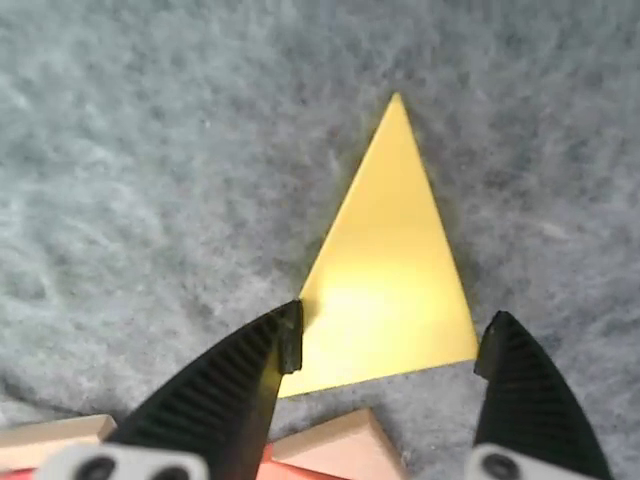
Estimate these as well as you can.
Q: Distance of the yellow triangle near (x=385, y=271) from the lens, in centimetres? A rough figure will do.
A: 11 cm
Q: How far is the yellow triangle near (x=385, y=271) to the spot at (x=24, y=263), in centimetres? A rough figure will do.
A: 10 cm
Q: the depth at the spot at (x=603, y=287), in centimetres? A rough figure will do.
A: 12 cm
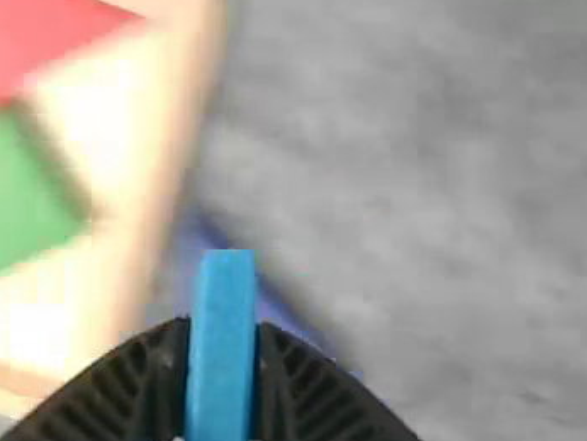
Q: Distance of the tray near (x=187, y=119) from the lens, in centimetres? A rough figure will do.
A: 17 cm
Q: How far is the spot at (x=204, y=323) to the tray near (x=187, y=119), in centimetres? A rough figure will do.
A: 7 cm
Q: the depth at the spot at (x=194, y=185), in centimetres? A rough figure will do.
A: 18 cm
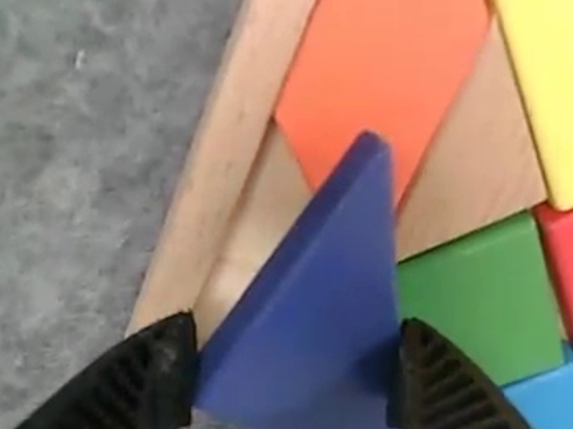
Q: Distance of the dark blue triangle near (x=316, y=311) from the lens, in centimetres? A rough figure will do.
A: 12 cm
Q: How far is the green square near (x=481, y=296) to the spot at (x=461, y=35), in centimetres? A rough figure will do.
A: 5 cm
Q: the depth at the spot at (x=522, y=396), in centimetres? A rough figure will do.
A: 16 cm
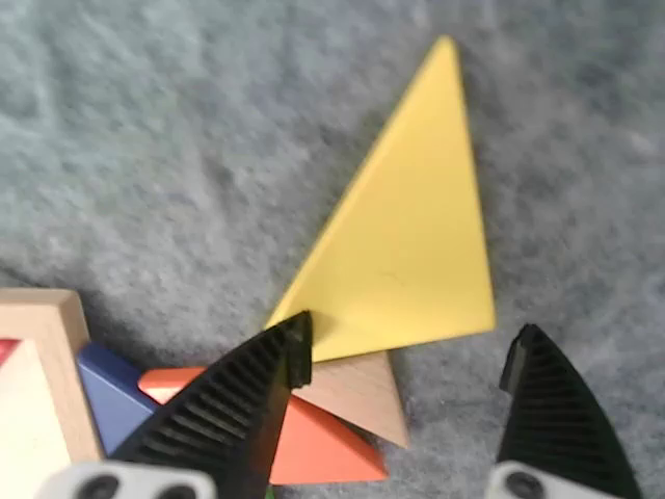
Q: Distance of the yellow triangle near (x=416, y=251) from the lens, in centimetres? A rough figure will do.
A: 11 cm
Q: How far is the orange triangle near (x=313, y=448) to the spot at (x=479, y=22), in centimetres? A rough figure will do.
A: 12 cm
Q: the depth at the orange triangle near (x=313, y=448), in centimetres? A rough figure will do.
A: 14 cm
